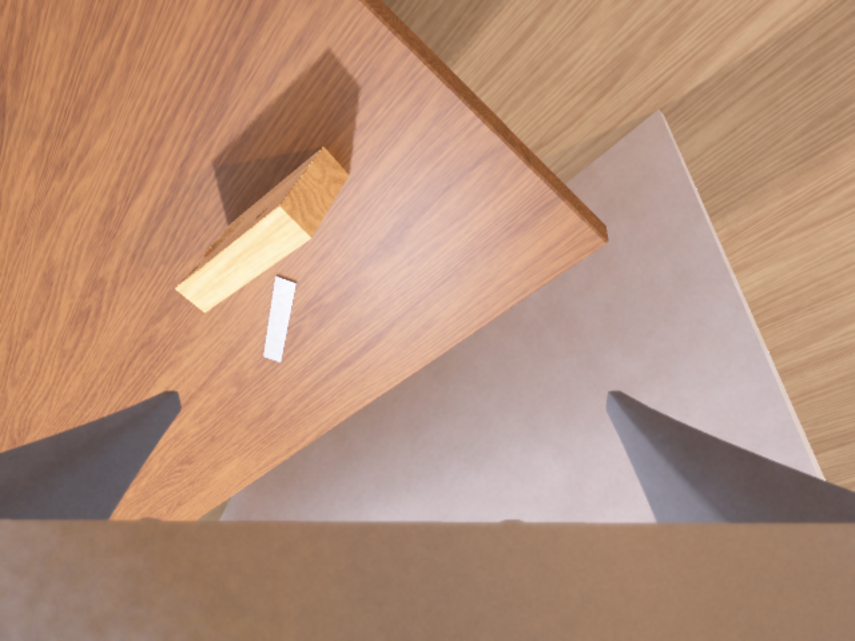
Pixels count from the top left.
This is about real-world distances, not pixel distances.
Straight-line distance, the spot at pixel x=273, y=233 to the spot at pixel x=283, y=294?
0.180 metres

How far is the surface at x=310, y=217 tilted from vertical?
0°

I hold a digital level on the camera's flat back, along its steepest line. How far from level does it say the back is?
44°

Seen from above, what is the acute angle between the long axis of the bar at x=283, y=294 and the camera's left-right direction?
71°

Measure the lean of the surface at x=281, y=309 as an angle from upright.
90°

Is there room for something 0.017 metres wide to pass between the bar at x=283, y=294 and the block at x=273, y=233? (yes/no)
yes

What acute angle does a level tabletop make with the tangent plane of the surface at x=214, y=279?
0°

